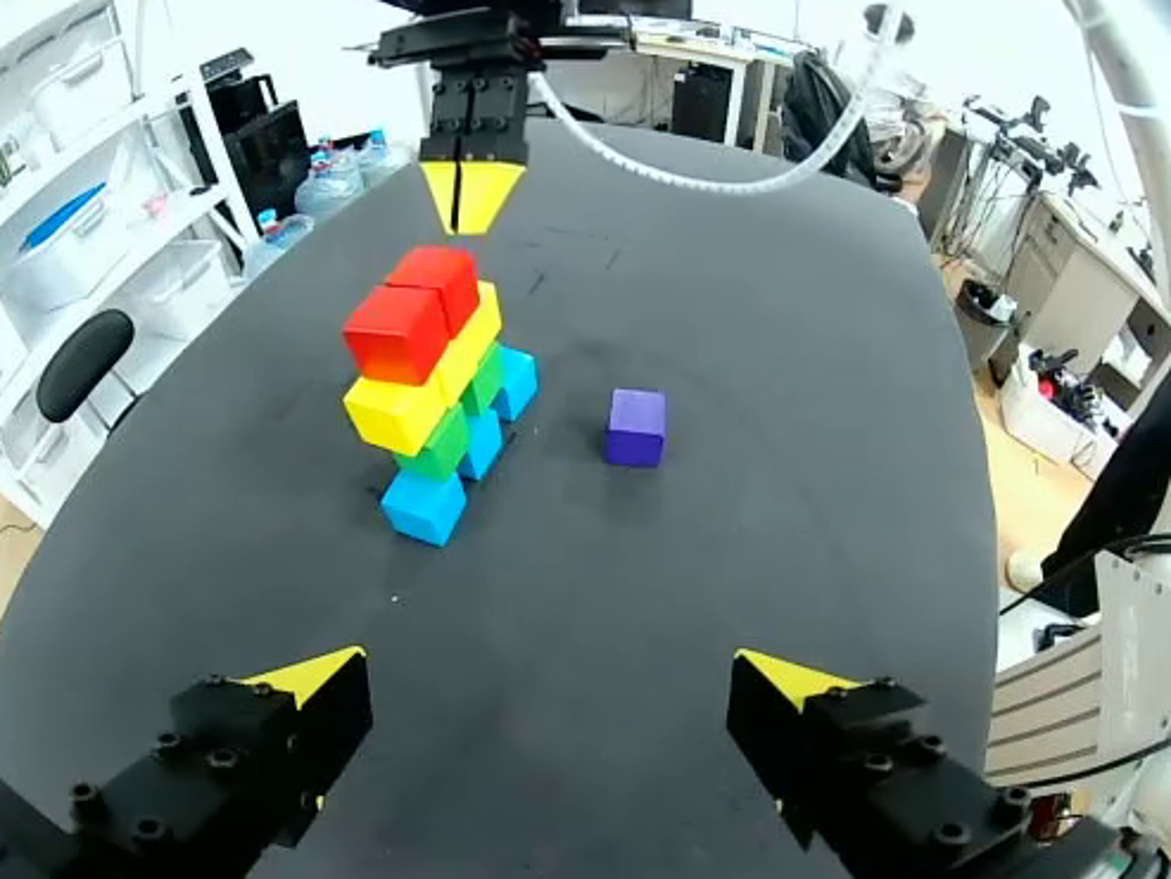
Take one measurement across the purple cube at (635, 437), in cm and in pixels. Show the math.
True span ~ 4.0 cm
Edge pixels: (635, 390), (635, 464)
Span in pixels = 464 - 390 = 74 px
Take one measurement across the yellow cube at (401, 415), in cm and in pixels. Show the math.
True span ~ 4.0 cm
Edge pixels: (353, 419), (443, 413)
Span in pixels = sqrt((443 - 353)**2 + (419 - 413)**2) = 90 px
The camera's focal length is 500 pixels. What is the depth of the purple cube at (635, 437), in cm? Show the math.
Depth = focal length * true span / span in pixels = 500 * 4.0 / 74 = 27.0 cm
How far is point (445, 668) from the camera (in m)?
0.221
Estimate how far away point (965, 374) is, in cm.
32.3
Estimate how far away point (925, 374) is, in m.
0.321
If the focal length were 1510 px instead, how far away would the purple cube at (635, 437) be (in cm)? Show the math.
Depth = focal length * true span / span in pixels = 1510 * 4.0 / 74 = 81.6 cm
